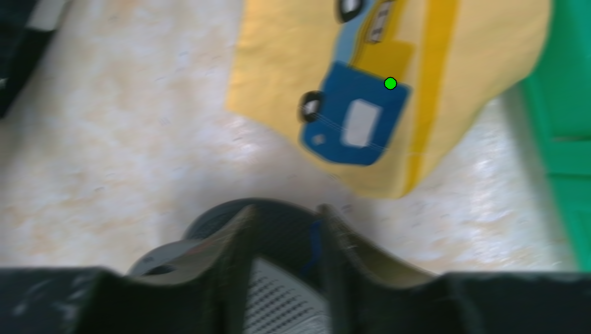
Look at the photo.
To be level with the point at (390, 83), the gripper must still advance 2.4 centimetres.
